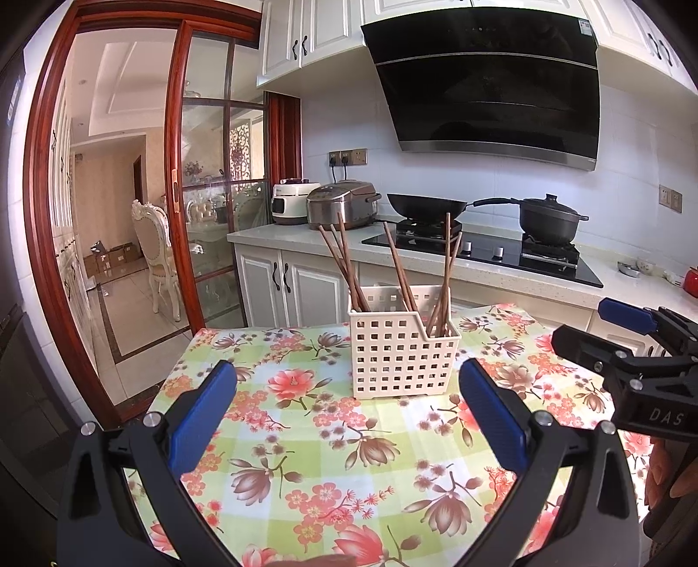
Now determine: the pale speckled stone counter at x=279, y=238 or the black wok at x=425, y=205, which is farther from the camera?

The pale speckled stone counter

Now determine: the dark lidded pot at x=550, y=220 or the flowered green-and-white checked tablecloth at x=306, y=458, which is farther from the camera?

The dark lidded pot

Now determine: the white cooker at x=290, y=203 or the black slanted range hood at x=484, y=83, which is farther from the camera?

The white cooker

Now determine: the surface at x=257, y=394 or the surface at x=409, y=334, which is farther from the camera?

The surface at x=257, y=394

